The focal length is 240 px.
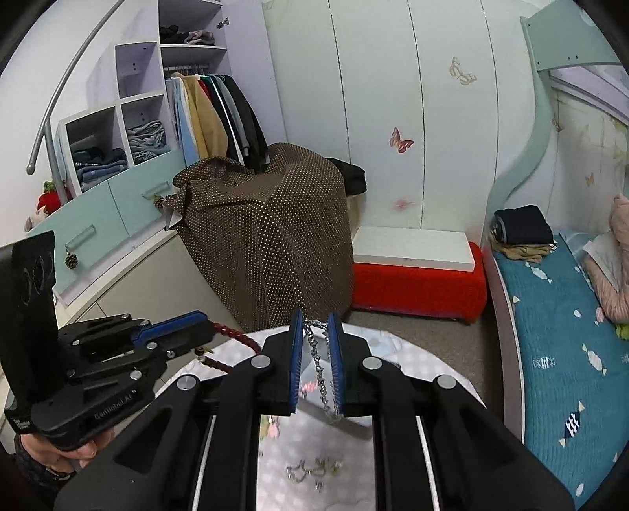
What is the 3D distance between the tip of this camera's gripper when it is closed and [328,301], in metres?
0.863

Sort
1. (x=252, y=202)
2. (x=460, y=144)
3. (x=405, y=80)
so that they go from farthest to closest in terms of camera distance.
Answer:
(x=460, y=144) → (x=405, y=80) → (x=252, y=202)

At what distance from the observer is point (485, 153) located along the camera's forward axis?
2.966 feet

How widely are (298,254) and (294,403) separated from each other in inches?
27.57

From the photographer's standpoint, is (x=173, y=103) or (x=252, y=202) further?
(x=173, y=103)

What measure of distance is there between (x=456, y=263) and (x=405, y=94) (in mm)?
842

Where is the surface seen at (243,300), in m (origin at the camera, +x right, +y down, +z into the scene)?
(-0.289, 0.180, 0.955)

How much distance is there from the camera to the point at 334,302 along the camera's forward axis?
1.023 meters

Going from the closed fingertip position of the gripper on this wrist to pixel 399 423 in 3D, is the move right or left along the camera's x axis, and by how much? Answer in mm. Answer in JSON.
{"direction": "right", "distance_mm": 22}

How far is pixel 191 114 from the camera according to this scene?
0.810 m

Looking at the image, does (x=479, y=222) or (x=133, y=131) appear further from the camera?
(x=479, y=222)

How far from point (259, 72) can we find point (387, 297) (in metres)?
1.382

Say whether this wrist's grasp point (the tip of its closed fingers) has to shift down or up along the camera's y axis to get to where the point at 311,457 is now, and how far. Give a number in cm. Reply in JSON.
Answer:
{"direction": "down", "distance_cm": 22.3}

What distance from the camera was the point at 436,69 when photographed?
0.778 metres

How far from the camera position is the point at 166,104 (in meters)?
0.745

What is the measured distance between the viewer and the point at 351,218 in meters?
1.313

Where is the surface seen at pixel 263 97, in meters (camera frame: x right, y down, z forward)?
(-0.278, -0.865, 1.098)

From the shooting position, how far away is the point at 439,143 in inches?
38.97

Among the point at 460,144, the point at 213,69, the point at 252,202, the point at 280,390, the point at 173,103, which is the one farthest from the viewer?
the point at 213,69

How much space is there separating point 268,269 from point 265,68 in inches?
43.01

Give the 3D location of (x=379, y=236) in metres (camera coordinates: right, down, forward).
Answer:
(0.350, -0.106, 1.279)

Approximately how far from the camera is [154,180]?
2.548 ft

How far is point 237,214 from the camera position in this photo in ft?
2.295

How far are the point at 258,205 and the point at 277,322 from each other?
0.403 meters

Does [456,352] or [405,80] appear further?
[456,352]

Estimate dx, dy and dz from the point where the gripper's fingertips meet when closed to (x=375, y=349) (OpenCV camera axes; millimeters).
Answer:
(99, 115, 238)

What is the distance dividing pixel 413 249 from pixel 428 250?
76 mm
